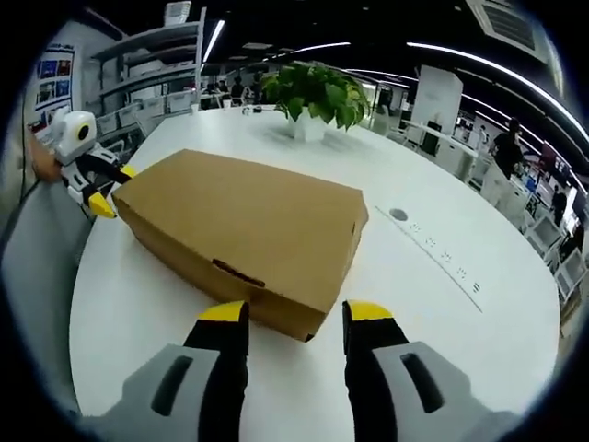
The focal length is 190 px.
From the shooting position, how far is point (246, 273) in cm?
11.2

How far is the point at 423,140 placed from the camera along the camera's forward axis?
3608 mm

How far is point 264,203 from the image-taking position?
168 millimetres

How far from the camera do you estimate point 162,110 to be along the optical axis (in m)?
1.58

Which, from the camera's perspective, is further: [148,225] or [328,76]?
[328,76]

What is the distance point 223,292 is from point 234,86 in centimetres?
613.1

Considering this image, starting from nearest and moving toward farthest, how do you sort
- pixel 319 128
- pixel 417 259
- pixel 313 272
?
pixel 313 272 < pixel 417 259 < pixel 319 128

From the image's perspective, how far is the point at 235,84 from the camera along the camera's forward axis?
4611 millimetres

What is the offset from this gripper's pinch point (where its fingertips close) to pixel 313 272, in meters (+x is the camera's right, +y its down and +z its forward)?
(0.000, -0.022, -0.011)

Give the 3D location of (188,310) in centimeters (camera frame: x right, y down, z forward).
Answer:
(-11.6, 10.1, 17.0)

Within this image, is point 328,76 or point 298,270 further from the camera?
point 328,76

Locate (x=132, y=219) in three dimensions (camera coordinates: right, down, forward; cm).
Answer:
(-19.6, 0.2, 17.2)

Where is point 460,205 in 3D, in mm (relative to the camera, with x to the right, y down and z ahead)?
(479, -34, 411)

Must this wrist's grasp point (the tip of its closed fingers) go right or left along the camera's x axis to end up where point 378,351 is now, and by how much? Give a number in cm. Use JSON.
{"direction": "right", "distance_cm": 2.0}

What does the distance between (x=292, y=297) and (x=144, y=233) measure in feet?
0.60

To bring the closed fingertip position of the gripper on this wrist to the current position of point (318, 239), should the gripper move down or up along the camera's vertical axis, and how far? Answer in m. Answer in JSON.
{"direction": "up", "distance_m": 0.039}

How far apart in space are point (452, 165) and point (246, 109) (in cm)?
276.0

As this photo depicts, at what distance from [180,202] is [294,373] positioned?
19.3 cm

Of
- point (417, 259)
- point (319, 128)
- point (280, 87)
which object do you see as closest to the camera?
point (417, 259)

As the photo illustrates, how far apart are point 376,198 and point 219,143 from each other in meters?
0.52

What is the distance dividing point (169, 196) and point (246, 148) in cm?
42.5

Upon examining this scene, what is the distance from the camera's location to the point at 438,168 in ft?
2.13

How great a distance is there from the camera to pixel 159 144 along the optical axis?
0.61 metres

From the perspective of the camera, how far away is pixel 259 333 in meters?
0.16

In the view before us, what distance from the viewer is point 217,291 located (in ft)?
0.50

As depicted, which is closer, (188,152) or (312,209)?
(312,209)

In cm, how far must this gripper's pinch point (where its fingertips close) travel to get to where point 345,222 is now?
6.6
